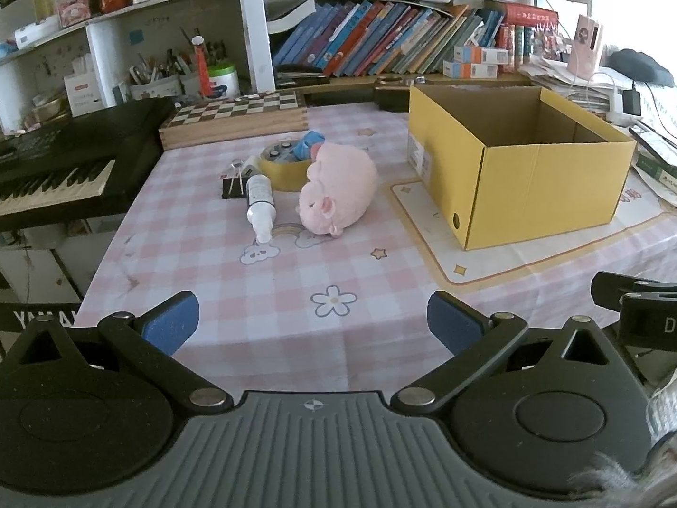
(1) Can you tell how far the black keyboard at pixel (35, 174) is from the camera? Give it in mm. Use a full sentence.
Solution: The camera sees the black keyboard at pixel (35, 174) at a depth of 579 millimetres.
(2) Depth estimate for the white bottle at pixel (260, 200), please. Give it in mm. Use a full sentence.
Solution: The distance from the camera to the white bottle at pixel (260, 200) is 399 millimetres.
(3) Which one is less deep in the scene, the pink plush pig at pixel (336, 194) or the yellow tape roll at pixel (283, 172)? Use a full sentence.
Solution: Of the pink plush pig at pixel (336, 194) and the yellow tape roll at pixel (283, 172), the camera is closer to the pink plush pig.
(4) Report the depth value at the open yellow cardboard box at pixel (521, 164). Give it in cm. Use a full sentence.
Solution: The camera is separated from the open yellow cardboard box at pixel (521, 164) by 28.6 centimetres.
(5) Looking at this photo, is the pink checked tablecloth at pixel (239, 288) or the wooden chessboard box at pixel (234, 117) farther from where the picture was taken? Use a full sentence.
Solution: In this photo, of the pink checked tablecloth at pixel (239, 288) and the wooden chessboard box at pixel (234, 117), the more distant one is the wooden chessboard box.
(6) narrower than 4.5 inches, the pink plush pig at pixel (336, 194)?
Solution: yes
